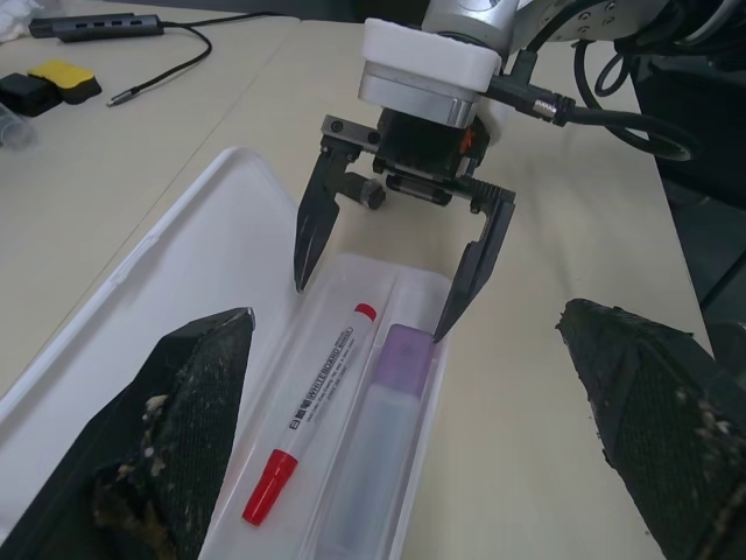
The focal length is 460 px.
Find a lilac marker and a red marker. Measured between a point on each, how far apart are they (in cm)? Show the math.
Lilac marker: pixel (358, 519), depth ≈ 20.3 cm
Red marker: pixel (286, 455), depth ≈ 21.5 cm
Gap in the image plane ≈ 4.2 cm
Depth gap = 21.5 − 20.3 = 1.2 cm
Straight-line distance = √(gap in the image plane² + depth gap²) = √(4.2² + 1.2²) = 4.4 cm
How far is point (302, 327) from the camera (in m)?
0.272
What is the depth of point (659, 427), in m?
0.070
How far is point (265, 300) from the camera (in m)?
0.256
